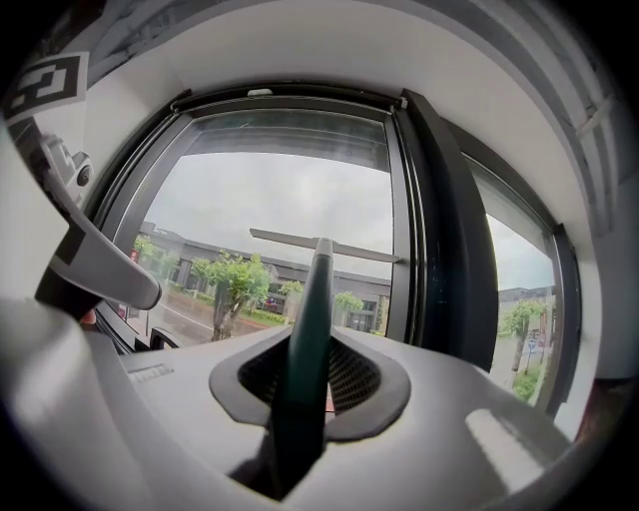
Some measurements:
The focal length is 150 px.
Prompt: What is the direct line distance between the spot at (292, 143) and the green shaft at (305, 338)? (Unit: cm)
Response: About 46.7cm.

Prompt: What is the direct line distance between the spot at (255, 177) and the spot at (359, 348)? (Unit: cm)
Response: About 41.1cm.

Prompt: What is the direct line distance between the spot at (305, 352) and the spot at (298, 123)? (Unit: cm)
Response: About 56.5cm.

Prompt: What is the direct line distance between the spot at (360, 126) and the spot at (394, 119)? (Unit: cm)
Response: About 11.9cm.

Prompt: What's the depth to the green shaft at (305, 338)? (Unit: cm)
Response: It's about 8.1cm away.

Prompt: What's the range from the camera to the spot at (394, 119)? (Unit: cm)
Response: Around 30.1cm.

